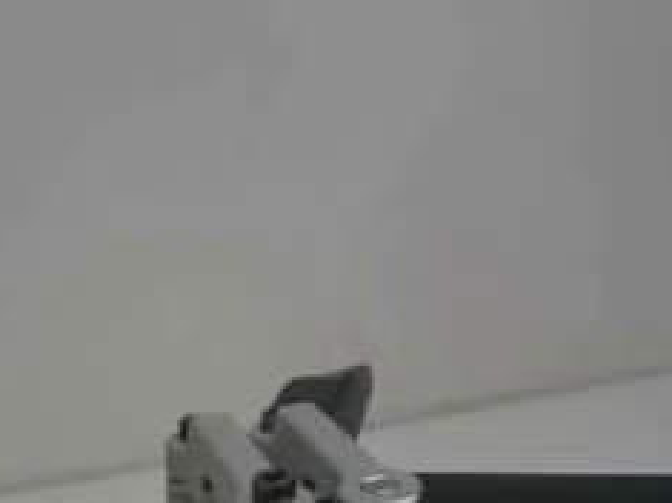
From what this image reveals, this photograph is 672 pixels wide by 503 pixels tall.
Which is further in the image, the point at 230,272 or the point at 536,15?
the point at 230,272

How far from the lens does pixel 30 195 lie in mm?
596

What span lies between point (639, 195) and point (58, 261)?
1.153 ft

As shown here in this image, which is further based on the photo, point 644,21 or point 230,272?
point 230,272

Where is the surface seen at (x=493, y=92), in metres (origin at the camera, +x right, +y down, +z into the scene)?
(0.094, -0.095, 0.557)

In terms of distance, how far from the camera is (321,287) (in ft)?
1.944

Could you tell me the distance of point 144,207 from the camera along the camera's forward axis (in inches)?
23.22

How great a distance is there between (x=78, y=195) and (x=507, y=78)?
262 mm

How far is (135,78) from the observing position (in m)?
0.575

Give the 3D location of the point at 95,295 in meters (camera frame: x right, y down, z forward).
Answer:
(-0.140, 0.025, 0.604)

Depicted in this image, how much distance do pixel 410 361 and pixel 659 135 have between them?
20.9 cm

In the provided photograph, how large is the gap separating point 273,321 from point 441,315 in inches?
4.05

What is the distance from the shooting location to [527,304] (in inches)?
23.10

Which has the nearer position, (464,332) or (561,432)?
(561,432)

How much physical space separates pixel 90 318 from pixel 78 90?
13.7cm

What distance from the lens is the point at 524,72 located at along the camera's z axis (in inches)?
21.78

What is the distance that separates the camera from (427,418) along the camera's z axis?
60.1cm

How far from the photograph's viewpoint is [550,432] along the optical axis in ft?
1.782

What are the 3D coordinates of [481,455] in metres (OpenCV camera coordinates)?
(0.083, 0.114, 0.537)

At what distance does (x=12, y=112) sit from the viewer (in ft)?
1.929

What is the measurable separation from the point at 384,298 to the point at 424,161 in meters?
0.088
